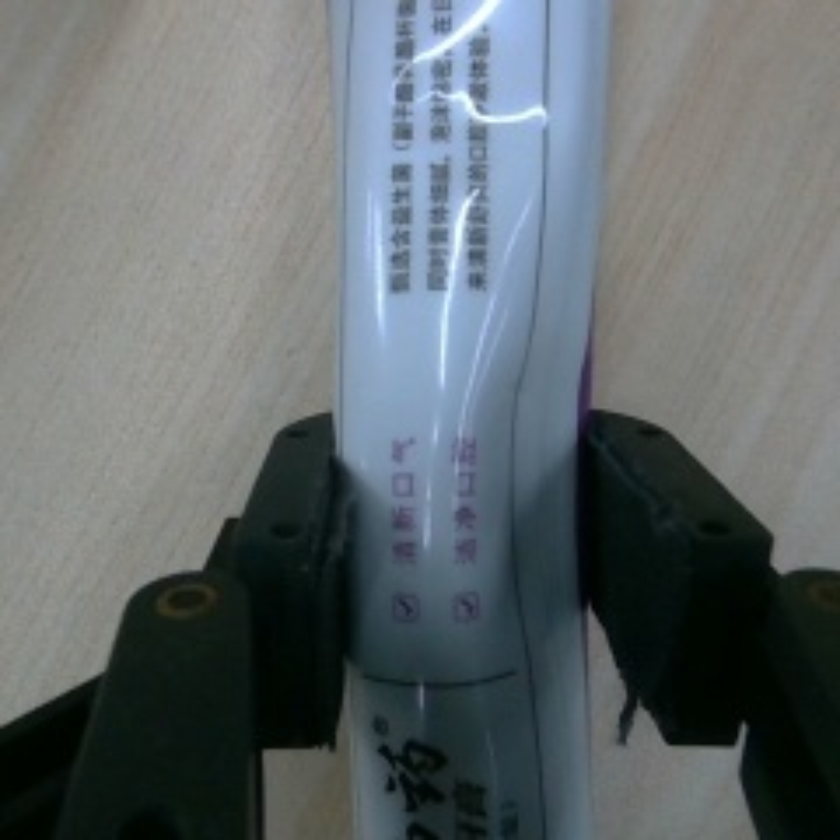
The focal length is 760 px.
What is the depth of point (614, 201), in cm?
11.0
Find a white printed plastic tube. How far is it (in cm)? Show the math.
Position in the image: (470, 78)
Opposite edges: (337, 420), (579, 420)
Apparent size = 579 - 337 = 242 px
Physical size: about 2.5 cm
Depth = focal length * physical size / apparent size = 760 * 2.5 / 242 = 7.9 cm
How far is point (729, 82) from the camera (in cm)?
11.0
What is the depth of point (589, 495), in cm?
8.4
